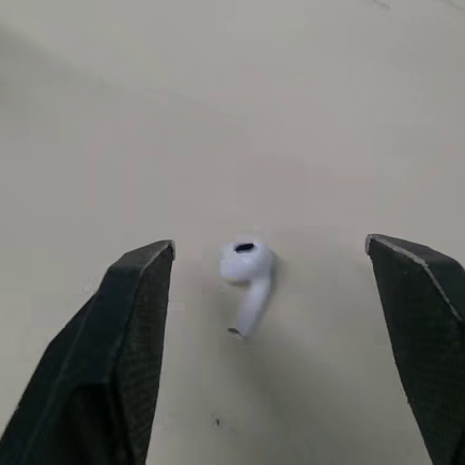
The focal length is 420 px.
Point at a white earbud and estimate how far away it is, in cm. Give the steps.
Pixel: (247, 261)
Edges: (247, 242), (247, 336)
Size in the image = 336 - 242 = 94 px
Physical size ≈ 2.9 cm
Distance from the camera = focal length * physical size / size in the image = 420 * 2.9 / 94 = 13.0 cm
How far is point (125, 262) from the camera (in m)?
0.079
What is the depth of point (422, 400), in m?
0.076
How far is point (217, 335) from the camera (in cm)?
12.0
